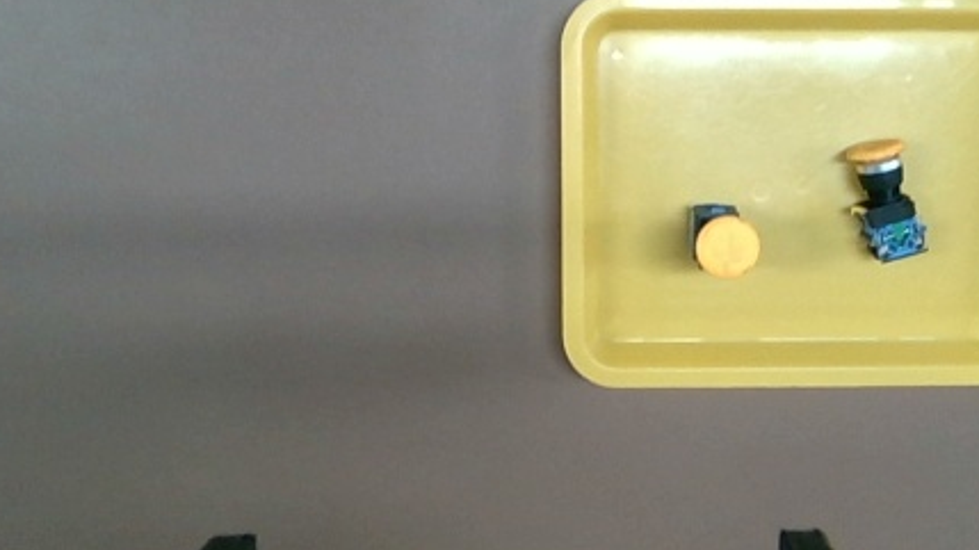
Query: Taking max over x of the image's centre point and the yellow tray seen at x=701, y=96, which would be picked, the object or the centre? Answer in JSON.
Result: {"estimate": "the object"}
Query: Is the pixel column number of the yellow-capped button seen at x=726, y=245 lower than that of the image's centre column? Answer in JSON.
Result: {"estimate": "no"}
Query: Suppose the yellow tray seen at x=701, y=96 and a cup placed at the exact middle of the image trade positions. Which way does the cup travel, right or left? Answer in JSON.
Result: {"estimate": "right"}
